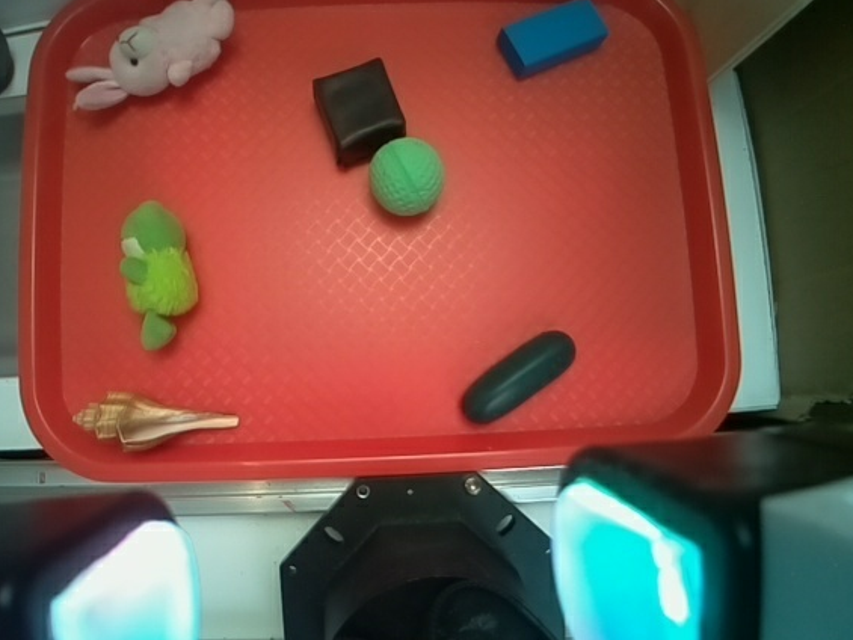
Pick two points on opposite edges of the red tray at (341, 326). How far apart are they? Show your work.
Real size ≈ 41.5 cm
Edge pixels: (23, 234), (723, 212)
Size in the image = √((723 - 23)² + (234 - 212)²) = 700 px
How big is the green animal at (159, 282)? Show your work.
Real size ≈ 7.0 cm
Edge pixels: (142, 206), (172, 336)
Size in the image = √((172 - 142)² + (336 - 206)²) = 133 px
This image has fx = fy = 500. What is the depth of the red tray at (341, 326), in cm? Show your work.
Distance from the camera = focal length × real size / size in the image = 500 × 41.5 / 700 = 29.6 cm
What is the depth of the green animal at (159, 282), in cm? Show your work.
Distance from the camera = focal length × real size / size in the image = 500 × 7.0 / 133 = 26.3 cm
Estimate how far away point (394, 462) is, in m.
0.272
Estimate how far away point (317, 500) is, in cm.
28.4
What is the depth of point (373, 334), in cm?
29.1
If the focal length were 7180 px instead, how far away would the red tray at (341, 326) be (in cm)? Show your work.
Distance from the camera = focal length × real size / size in the image = 7180 × 41.5 / 700 = 425.7 cm
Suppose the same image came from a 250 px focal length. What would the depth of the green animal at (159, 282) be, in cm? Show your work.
Distance from the camera = focal length × real size / size in the image = 250 × 7.0 / 133 = 13.2 cm
